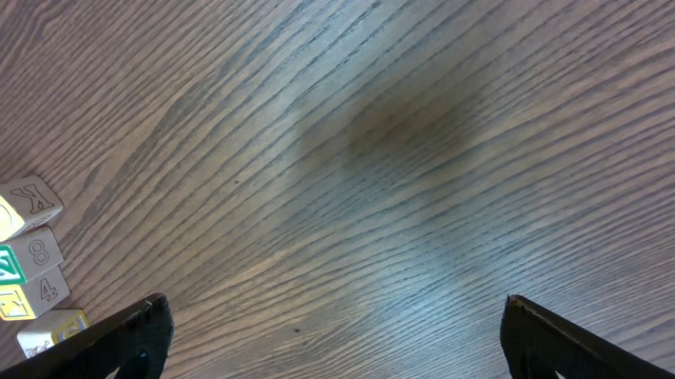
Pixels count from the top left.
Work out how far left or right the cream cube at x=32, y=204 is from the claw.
I'd say 20.8 cm to the left.
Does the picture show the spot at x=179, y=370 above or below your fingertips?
In the picture, the spot at x=179, y=370 is below the fingertips.
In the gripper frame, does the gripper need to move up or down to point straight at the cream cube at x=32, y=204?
In the gripper's frame, the vertical direction toward the cream cube at x=32, y=204 is down.
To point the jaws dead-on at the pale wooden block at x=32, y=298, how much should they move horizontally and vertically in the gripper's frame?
Go 22.2 cm to the left and 10.5 cm down.
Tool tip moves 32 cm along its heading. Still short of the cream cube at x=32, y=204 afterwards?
no
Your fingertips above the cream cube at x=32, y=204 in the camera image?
No.
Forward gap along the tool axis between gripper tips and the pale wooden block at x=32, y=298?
11.9 cm or so.
